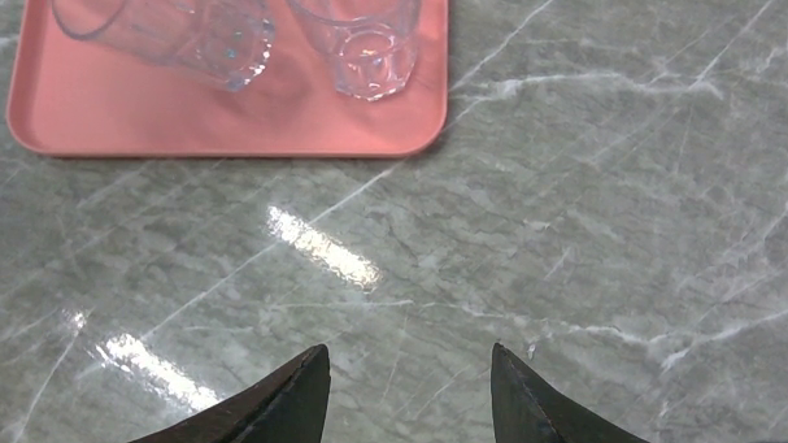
forward fingertip travel left to the tray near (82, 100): 25.8 cm
the tray L/R of the jaws: left
